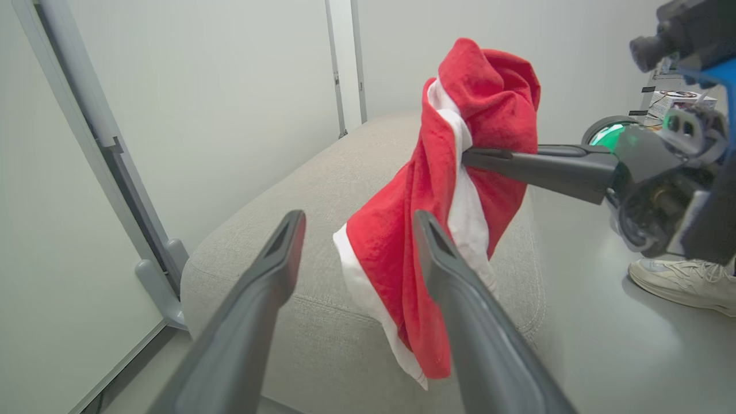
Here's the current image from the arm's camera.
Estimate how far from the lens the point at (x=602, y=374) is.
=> 20.7 inches.
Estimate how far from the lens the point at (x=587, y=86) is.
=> 41.5 inches.
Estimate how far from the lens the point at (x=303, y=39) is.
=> 43.3 inches.
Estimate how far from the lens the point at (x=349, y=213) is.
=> 17.9 inches.
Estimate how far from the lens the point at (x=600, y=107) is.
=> 42.0 inches.
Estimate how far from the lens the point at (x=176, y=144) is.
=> 26.1 inches.
